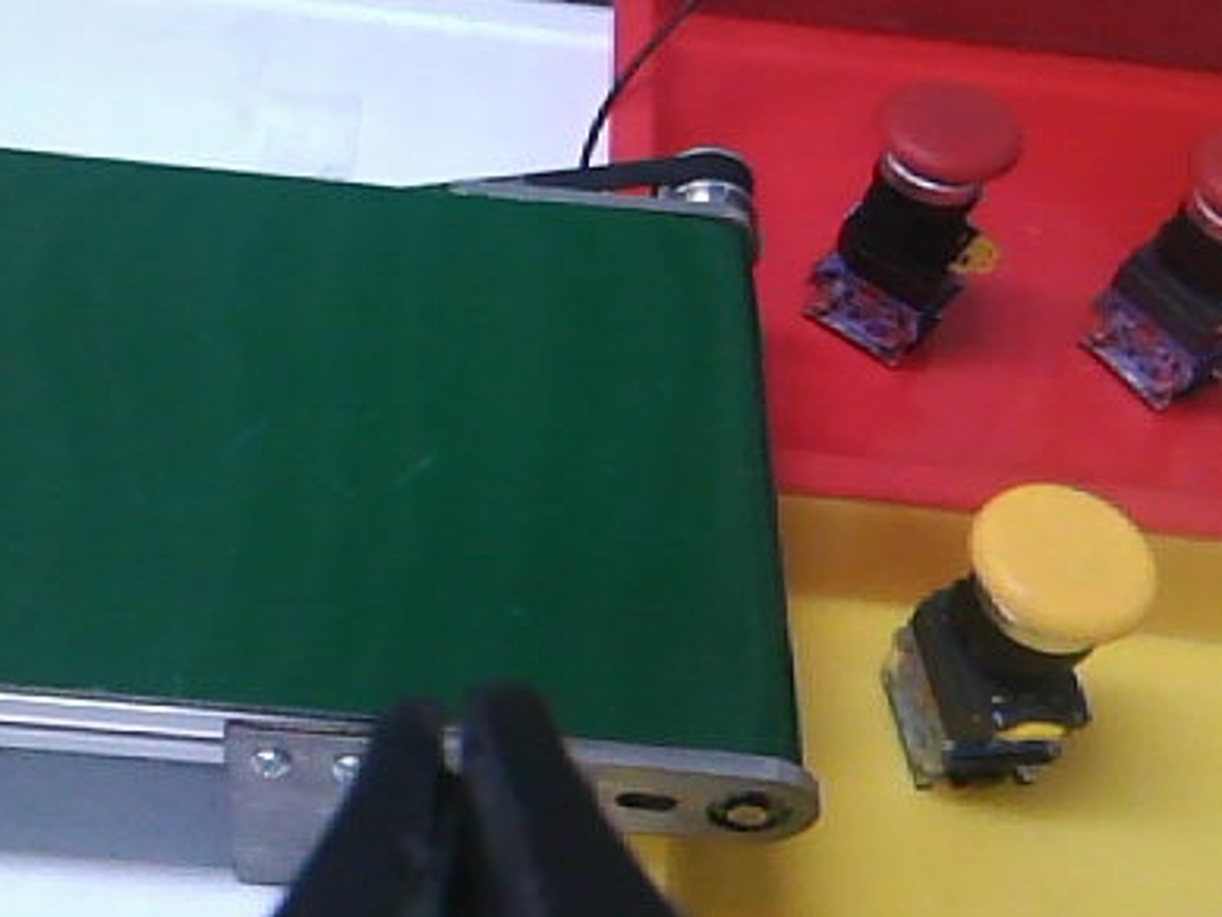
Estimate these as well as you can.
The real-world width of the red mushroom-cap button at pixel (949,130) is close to 4 cm.
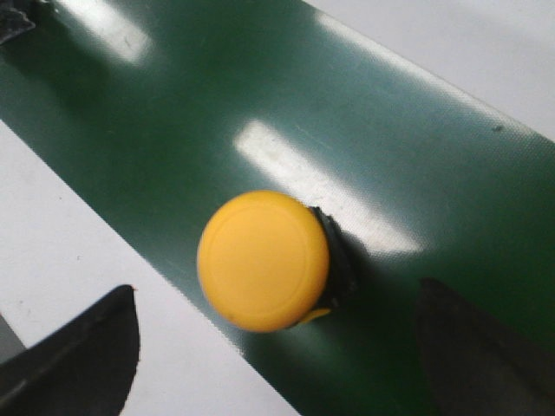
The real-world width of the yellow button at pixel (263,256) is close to 4 cm.
